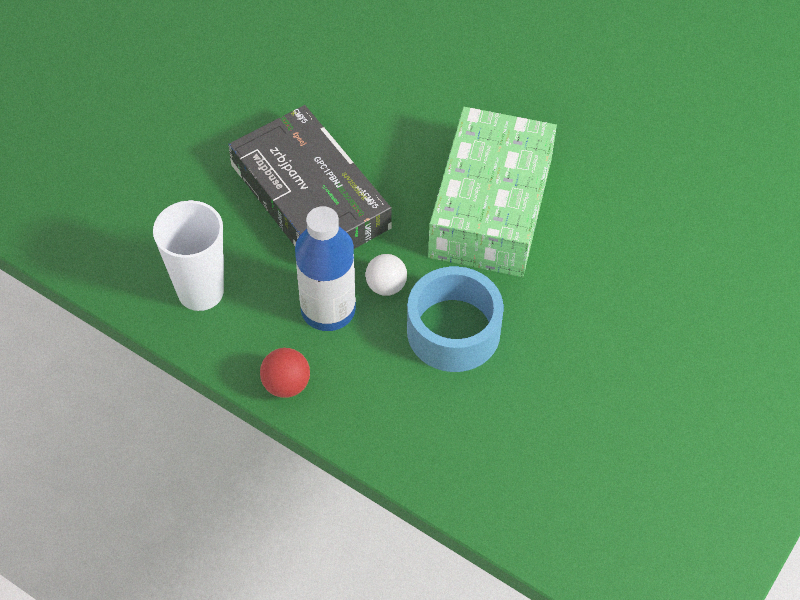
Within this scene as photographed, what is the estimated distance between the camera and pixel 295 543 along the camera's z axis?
7.400ft

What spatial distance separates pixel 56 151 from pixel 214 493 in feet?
2.83

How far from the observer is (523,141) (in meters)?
1.52

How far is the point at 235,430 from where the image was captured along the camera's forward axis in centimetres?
236.1

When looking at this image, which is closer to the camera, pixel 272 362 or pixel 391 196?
pixel 272 362

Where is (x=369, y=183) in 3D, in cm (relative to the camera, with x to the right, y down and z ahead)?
(-3.2, -12.3, 151.6)

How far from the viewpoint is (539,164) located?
1.50 metres

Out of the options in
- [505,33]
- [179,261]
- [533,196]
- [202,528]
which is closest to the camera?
[179,261]

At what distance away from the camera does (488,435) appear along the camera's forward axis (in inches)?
55.16

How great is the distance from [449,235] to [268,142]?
0.23 metres

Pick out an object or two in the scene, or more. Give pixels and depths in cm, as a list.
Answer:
- box [491, 191]: 148.1 cm

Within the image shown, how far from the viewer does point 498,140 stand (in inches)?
59.74

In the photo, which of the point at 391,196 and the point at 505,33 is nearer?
the point at 391,196

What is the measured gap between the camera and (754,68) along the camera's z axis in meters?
1.66

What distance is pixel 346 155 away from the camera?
1536 millimetres

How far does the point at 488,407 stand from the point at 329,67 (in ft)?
1.56

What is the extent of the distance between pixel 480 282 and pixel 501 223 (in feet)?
0.22

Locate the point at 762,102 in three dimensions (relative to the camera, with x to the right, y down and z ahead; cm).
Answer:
(41.3, -22.5, 163.1)
